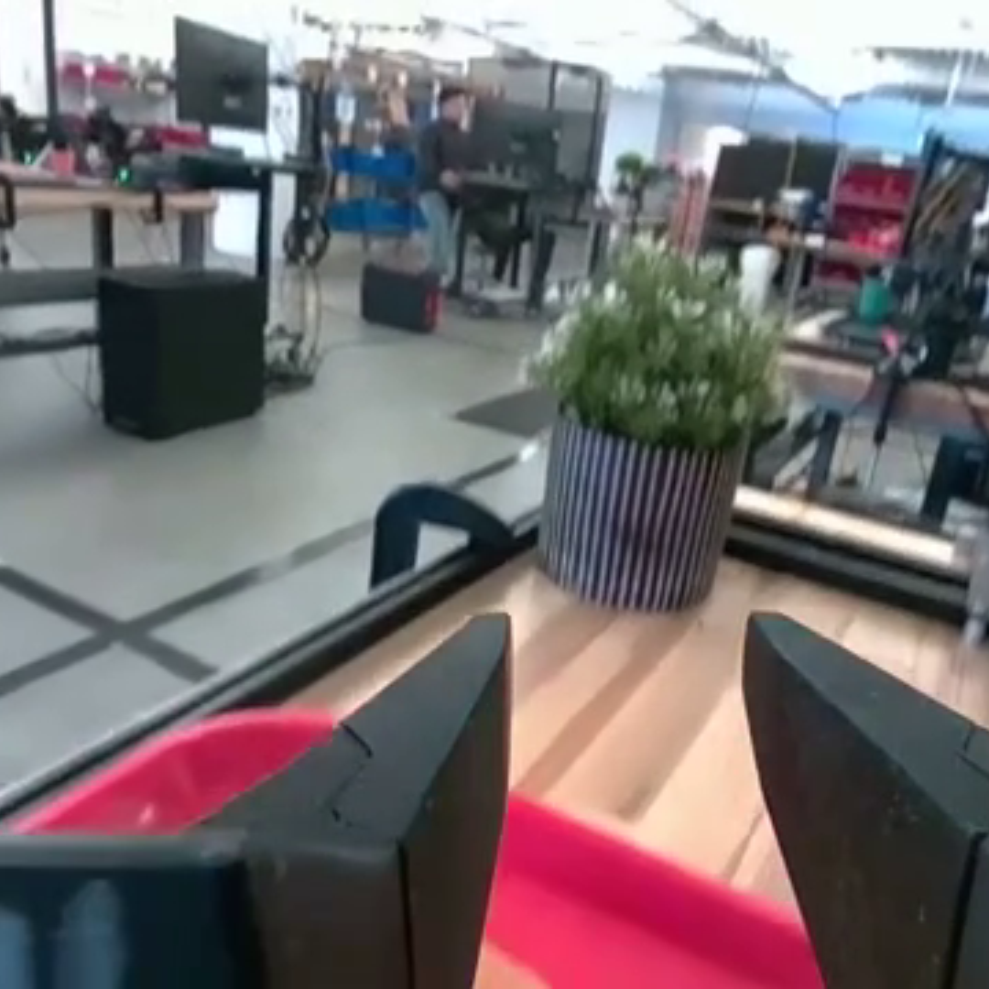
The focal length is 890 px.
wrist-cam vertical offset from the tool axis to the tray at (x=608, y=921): down by 217mm
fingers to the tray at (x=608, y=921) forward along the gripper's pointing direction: 173mm
